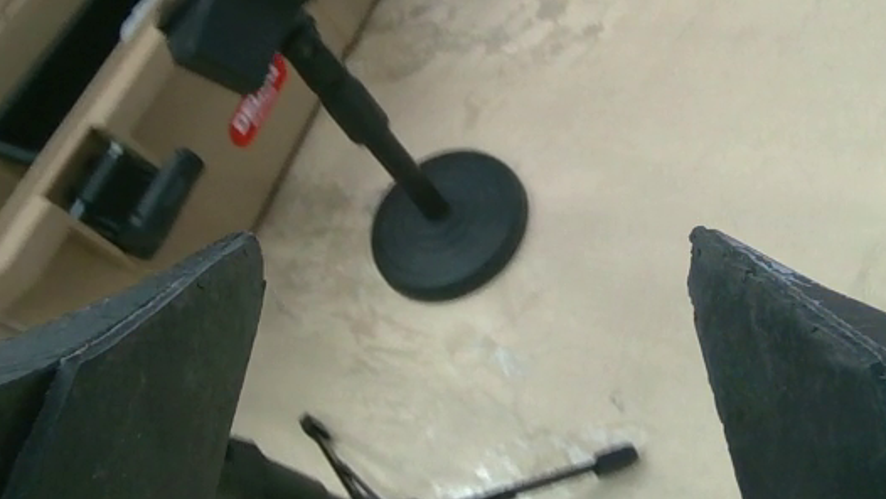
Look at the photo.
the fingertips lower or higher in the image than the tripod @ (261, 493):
Higher.
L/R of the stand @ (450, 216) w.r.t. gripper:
Left.
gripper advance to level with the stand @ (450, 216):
213 millimetres.
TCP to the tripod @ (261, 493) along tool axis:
6 millimetres.
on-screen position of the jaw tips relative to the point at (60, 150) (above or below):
Below.
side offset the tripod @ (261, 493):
72 millimetres to the left.
